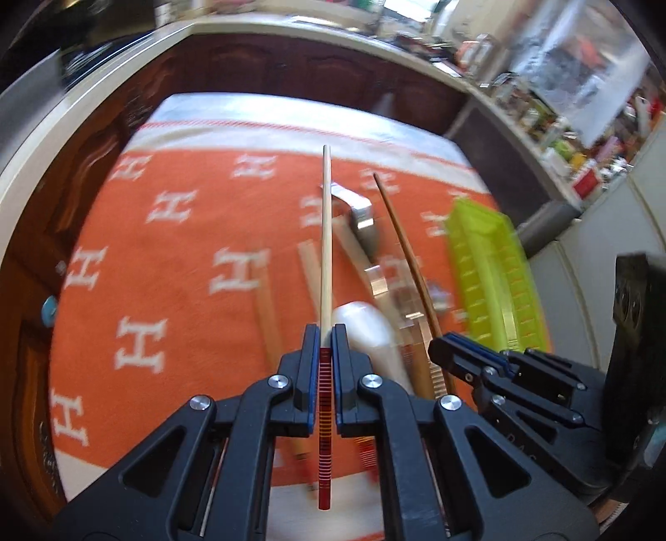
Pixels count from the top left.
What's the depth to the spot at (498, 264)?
~33.5 centimeters
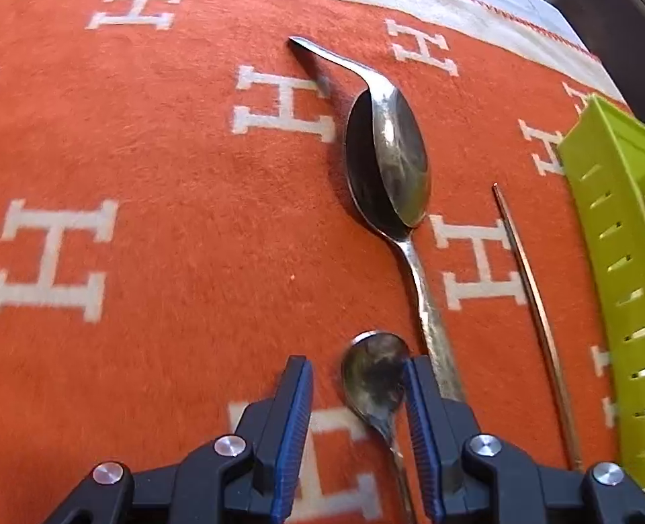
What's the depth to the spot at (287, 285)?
~14.4 centimeters
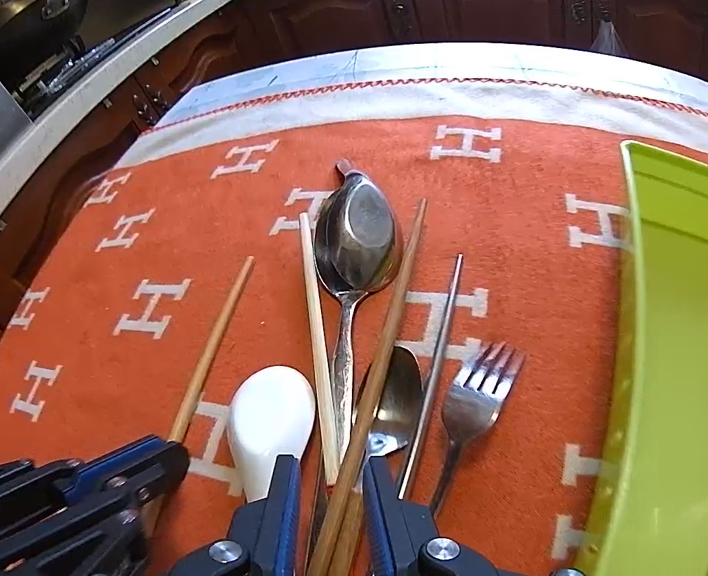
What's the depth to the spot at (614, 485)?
~10.1 centimeters
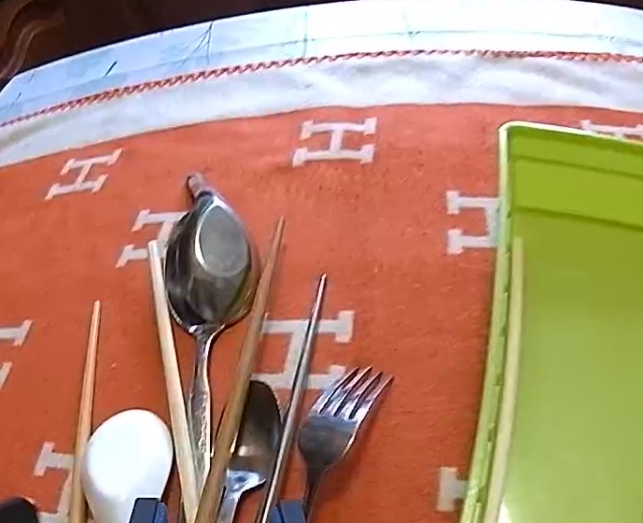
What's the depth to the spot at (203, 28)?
~51.7 centimeters
